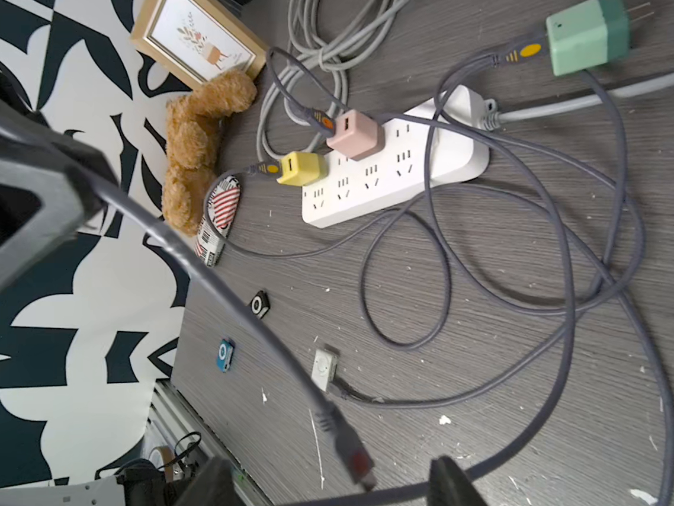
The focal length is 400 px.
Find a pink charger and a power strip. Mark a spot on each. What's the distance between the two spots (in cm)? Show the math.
Pink charger: at (359, 136), depth ≈ 37.9 cm
Power strip: at (363, 186), depth ≈ 41.8 cm
Difference across the image ≈ 3.9 cm
Depth difference = 41.8 - 37.9 = 3.9 cm
Total distance = sqrt(difference across the image^2 + depth difference^2) = sqrt(3.9^2 + 3.9^2) = 5.5 cm
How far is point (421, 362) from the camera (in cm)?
36.7
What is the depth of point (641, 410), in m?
0.245
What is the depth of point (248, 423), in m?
0.565
